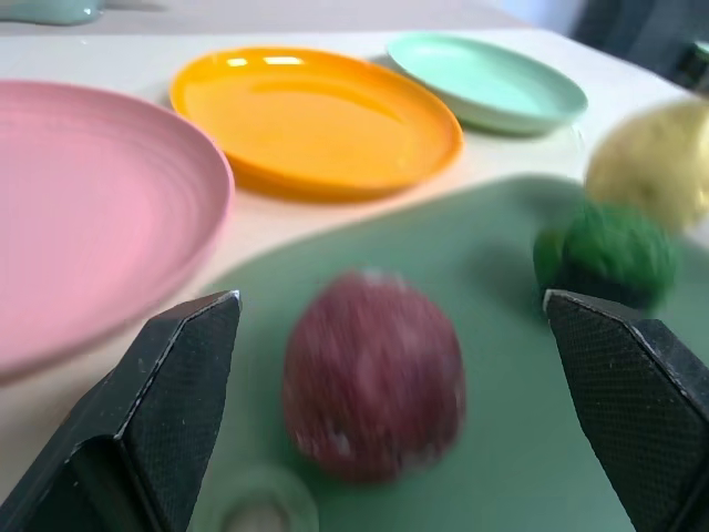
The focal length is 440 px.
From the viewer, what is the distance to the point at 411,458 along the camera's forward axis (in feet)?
0.379

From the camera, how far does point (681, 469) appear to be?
61mm

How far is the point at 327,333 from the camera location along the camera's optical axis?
118 millimetres

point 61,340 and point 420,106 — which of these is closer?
point 61,340

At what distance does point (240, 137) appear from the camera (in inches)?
11.01

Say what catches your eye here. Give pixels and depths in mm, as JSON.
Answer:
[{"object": "fruit", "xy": [374, 376], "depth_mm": 113}]

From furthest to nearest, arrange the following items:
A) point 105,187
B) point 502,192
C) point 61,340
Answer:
point 502,192
point 105,187
point 61,340

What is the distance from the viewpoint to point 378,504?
130 millimetres

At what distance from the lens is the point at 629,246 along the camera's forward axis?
175mm

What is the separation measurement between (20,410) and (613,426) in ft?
0.529

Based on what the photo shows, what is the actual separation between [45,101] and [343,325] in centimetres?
24.0

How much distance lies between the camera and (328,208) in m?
0.247

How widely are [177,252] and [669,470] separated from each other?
0.589ft

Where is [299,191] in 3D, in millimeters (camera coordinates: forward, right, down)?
(250, -31, -44)

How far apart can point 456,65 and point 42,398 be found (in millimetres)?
477

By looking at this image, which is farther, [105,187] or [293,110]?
[293,110]

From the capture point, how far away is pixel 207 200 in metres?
0.215

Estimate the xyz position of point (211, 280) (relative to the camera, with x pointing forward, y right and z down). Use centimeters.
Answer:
(18.6, -6.1, 0.5)
